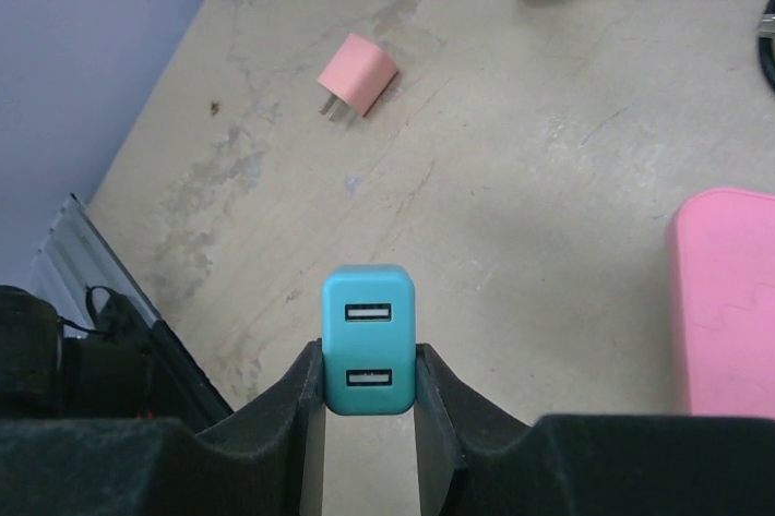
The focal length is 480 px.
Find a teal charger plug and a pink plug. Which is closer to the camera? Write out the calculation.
Teal charger plug: at (368, 291), depth: about 12.7 cm
Pink plug: at (361, 70), depth: about 31.4 cm
Compare the depths: 12.7 < 31.4
Closer: teal charger plug
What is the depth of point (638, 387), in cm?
20.6
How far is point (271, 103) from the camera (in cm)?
40.1
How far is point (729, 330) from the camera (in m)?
0.159
